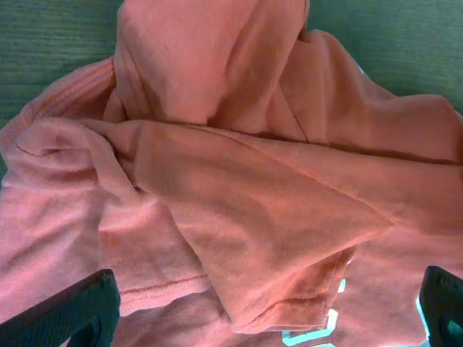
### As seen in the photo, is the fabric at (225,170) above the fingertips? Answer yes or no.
Yes.

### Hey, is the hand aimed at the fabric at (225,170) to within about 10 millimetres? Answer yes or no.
No

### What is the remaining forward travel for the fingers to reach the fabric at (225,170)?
7.5 centimetres along the approach axis.

